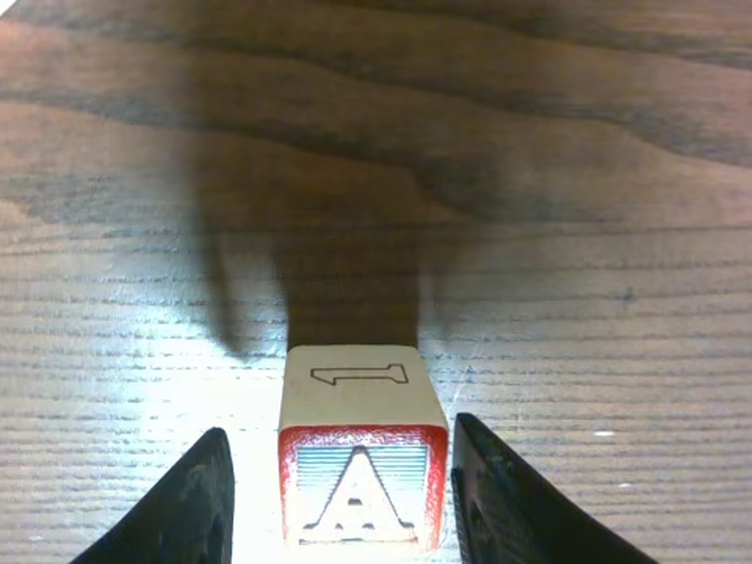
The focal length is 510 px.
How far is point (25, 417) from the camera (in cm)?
11.9
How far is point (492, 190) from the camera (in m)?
0.103
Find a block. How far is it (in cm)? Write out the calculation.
Position in the image: (362, 430)
Edges: (279, 450), (447, 450)
Size in the image = 447 - 279 = 168 px
Actual size ≈ 2.8 cm
Distance = focal length * actual size / size in the image = 510 * 2.8 / 168 = 8.5 cm
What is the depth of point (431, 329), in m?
0.113
